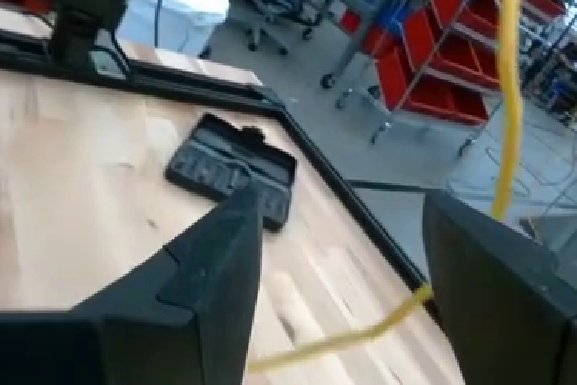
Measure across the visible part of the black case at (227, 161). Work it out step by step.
Real size ≈ 15.3 cm
Opposite edges: (186, 141), (291, 192)
Size in the image = √((291 - 186)² + (192 - 141)²) = 117 px
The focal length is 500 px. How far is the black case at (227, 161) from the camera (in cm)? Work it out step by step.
Distance from the camera = focal length · real size / size in the image = 500 · 15.3 / 117 = 65.4 cm
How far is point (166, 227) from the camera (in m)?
0.518
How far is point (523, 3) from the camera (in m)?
3.258
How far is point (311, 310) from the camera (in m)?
0.517
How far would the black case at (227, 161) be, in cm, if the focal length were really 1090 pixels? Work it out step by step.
Distance from the camera = focal length · real size / size in the image = 1090 · 15.3 / 117 = 142.5 cm
